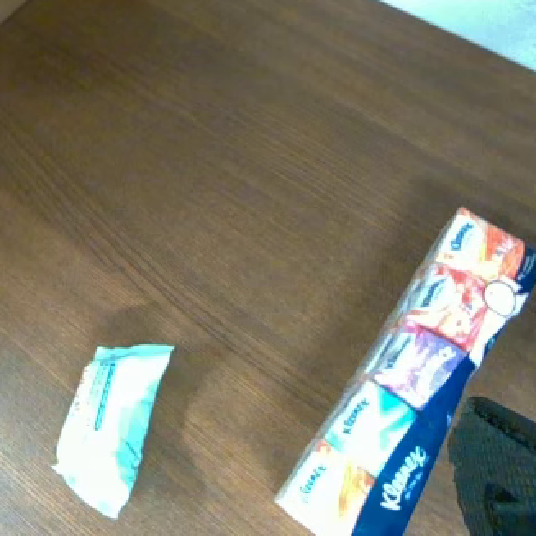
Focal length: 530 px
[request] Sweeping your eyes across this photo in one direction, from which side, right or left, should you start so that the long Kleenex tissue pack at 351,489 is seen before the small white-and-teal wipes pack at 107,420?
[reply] right
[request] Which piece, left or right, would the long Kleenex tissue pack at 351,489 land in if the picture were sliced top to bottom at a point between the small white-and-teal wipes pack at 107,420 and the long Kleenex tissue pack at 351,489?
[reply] right
